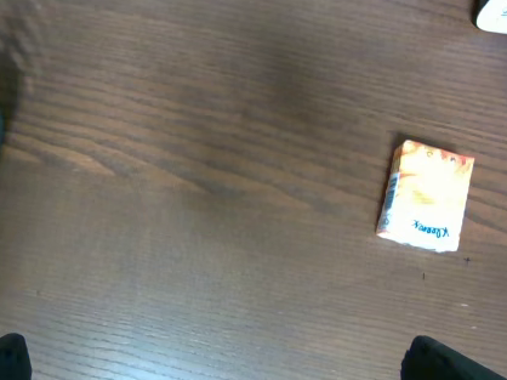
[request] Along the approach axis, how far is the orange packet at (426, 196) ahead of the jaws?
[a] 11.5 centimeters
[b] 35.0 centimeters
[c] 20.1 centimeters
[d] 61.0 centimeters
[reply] [c] 20.1 centimeters
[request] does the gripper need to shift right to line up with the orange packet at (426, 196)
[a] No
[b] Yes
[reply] [b] Yes
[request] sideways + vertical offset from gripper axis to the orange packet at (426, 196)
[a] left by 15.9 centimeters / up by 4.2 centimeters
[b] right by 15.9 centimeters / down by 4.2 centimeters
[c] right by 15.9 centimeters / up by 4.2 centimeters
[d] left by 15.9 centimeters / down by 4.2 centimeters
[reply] [b] right by 15.9 centimeters / down by 4.2 centimeters
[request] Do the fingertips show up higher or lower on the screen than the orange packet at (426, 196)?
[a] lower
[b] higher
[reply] [a] lower
